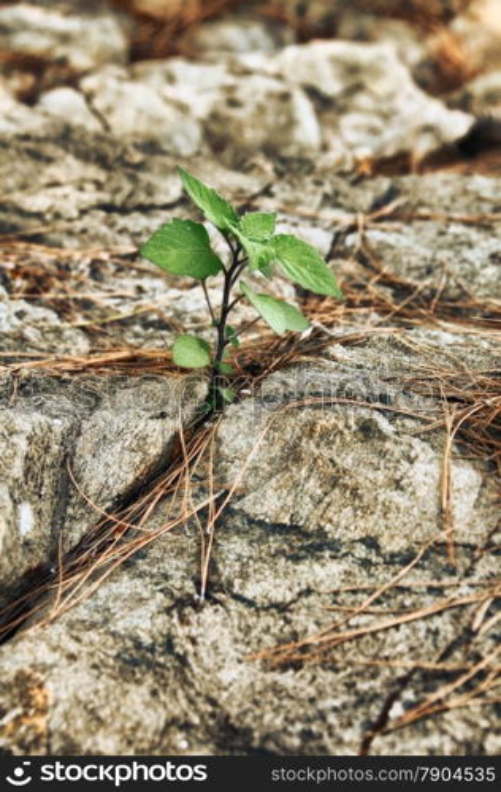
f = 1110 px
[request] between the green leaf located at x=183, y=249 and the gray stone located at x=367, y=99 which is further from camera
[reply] gray stone
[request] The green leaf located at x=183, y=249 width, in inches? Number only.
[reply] 1.1
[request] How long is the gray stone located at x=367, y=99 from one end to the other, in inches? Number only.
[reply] 7.9
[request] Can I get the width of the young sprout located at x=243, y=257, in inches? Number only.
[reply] 4.3
